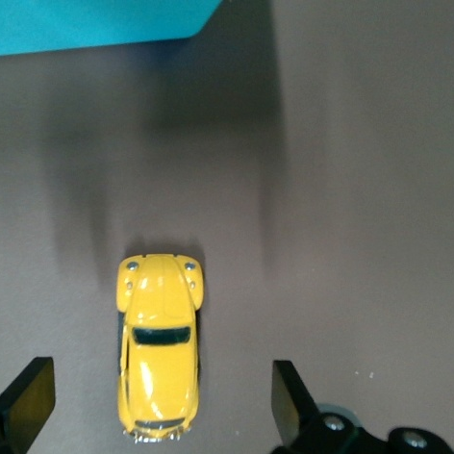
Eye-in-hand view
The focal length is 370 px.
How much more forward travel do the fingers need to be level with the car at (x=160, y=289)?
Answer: The car at (x=160, y=289): 0.038 m.
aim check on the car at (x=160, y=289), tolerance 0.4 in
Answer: No.
